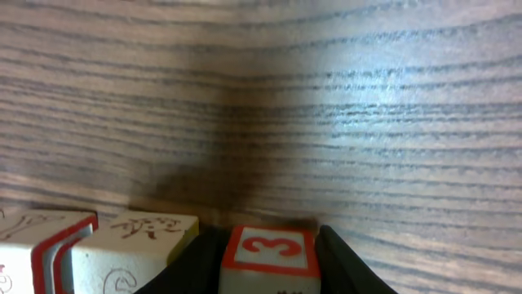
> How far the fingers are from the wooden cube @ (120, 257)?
Approximately 0.04 metres.
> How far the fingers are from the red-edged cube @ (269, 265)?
Approximately 0.02 metres.
